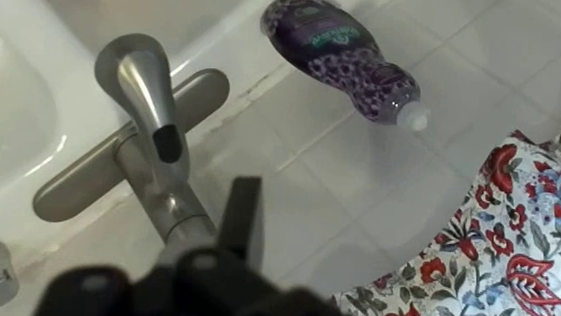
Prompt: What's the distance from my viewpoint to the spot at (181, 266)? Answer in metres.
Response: 0.116 metres.

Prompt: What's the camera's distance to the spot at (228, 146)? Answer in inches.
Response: 29.7 inches.

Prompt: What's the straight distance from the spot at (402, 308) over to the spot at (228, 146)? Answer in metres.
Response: 0.328 metres.

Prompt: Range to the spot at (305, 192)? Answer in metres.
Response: 0.678 metres.

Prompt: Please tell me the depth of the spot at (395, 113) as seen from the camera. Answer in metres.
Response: 0.584 metres.

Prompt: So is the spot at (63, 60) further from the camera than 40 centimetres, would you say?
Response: Yes.

